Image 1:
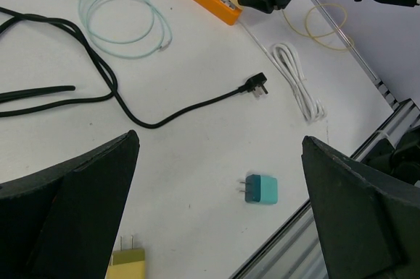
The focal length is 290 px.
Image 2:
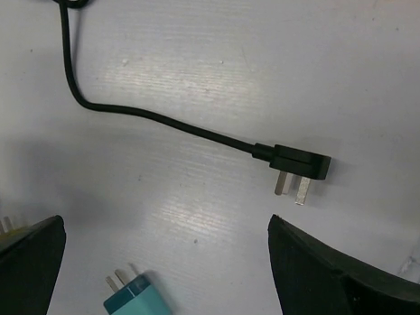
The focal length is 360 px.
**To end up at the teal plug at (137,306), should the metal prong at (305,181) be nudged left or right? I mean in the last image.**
left

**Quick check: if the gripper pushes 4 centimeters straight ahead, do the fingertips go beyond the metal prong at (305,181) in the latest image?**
no

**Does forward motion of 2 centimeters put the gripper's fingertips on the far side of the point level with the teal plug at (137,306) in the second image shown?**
no

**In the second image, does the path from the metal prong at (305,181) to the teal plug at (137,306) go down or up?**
down

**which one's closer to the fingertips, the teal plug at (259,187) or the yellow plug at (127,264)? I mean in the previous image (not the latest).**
the yellow plug

